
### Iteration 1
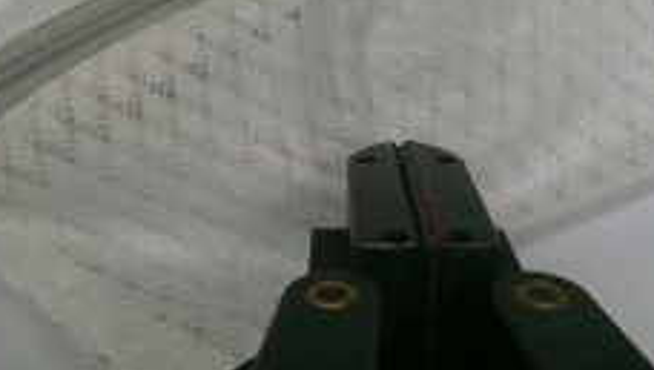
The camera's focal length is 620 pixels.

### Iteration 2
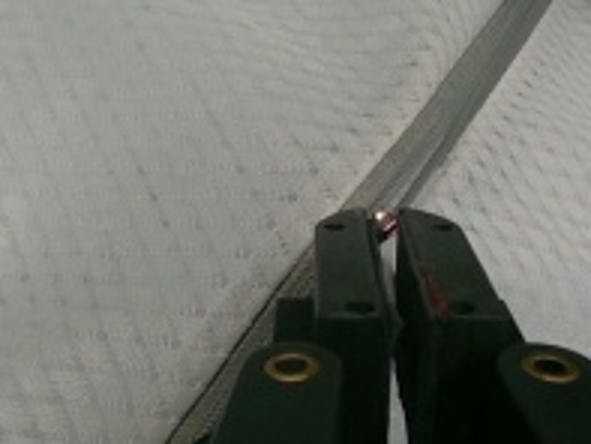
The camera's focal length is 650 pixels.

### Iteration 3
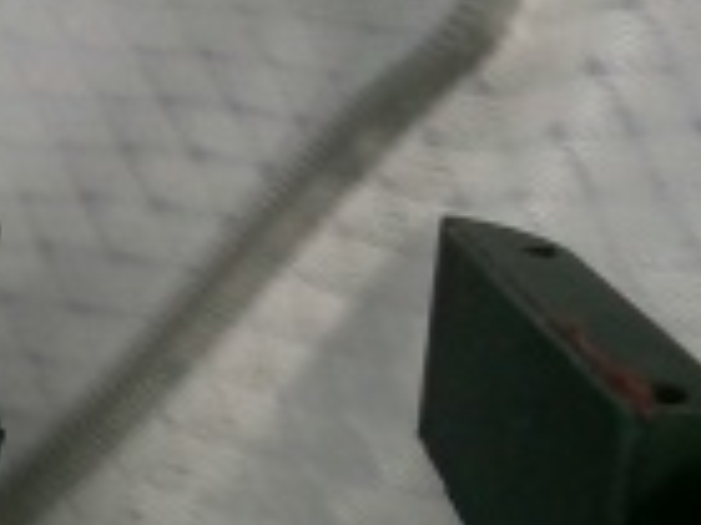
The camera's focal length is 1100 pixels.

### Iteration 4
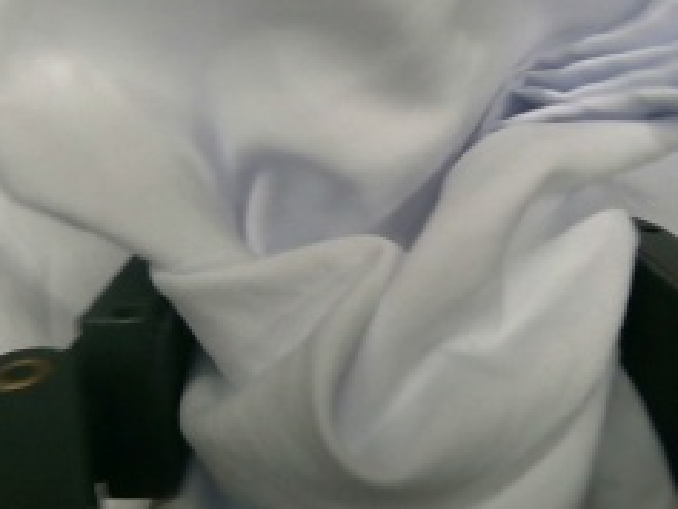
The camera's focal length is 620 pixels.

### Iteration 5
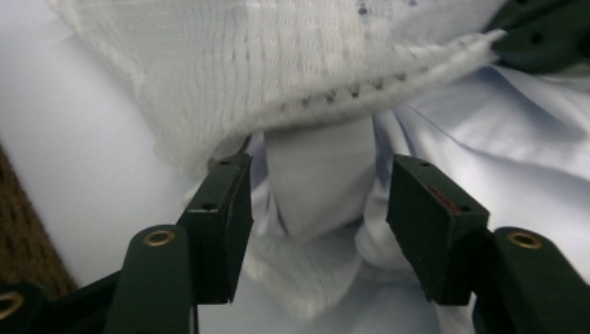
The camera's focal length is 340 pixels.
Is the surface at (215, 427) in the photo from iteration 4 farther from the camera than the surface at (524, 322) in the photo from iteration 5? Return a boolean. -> True
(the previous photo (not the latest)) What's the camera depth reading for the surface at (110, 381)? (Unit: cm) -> 7.3 centimeters.
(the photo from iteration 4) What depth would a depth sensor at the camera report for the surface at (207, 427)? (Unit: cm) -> 8.0 centimeters.
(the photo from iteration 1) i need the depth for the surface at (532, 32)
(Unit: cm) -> 12.2 centimeters.
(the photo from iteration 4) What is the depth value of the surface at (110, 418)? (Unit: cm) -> 7.4 centimeters.
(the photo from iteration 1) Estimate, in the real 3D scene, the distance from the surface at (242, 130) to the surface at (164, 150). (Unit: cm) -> 1.5 centimeters.
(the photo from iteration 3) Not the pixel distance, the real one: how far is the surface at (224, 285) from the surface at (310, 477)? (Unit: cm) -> 2.2 centimeters.
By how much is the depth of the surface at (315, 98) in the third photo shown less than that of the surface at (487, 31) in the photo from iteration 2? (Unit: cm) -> 7.7 centimeters.
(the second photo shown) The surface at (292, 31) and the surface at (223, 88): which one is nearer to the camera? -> The surface at (223, 88).
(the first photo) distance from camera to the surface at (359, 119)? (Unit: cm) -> 12.1 centimeters.
